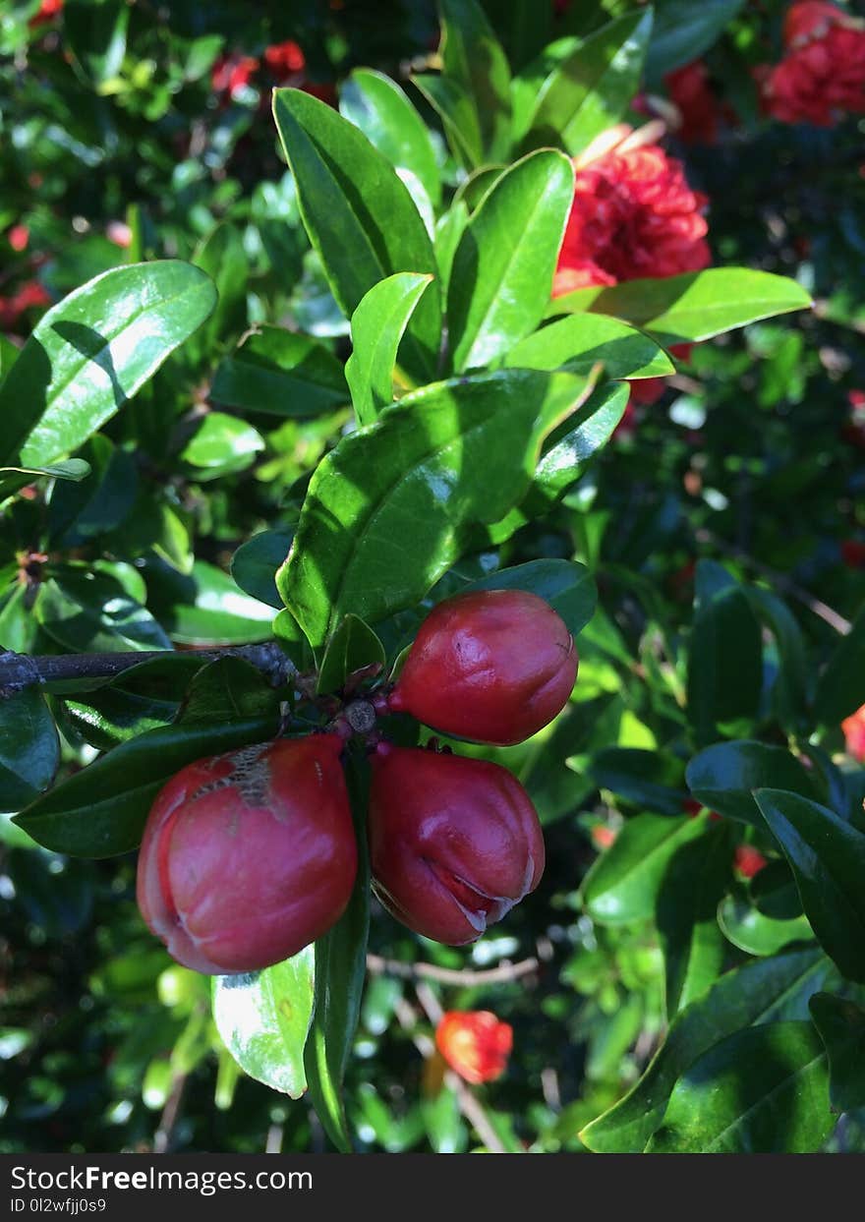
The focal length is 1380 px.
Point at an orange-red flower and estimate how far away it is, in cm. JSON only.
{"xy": [630, 217], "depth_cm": 23.8}
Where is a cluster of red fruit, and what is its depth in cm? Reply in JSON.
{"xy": [424, 807], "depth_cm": 16.1}
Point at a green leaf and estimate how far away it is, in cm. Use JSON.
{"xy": [341, 982], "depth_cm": 16.5}
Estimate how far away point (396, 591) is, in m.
0.169
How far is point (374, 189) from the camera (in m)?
0.208
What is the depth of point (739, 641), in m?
0.271
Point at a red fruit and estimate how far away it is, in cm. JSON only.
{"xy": [248, 854], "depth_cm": 14.7}
